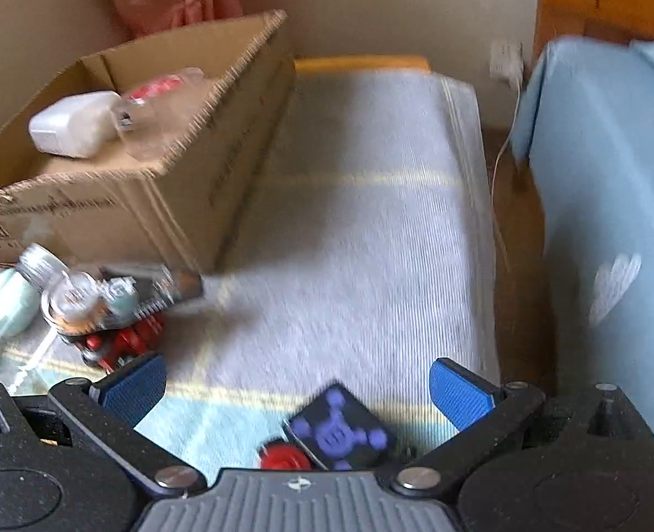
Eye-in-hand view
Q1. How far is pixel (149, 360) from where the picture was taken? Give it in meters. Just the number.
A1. 0.113

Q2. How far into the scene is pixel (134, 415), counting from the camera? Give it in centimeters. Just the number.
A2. 10.0

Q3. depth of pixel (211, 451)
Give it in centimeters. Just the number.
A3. 16.8

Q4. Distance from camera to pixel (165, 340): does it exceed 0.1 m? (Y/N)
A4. Y

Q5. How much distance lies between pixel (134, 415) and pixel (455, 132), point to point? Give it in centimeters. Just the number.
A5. 29.9

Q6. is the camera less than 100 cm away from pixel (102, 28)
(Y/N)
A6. Y

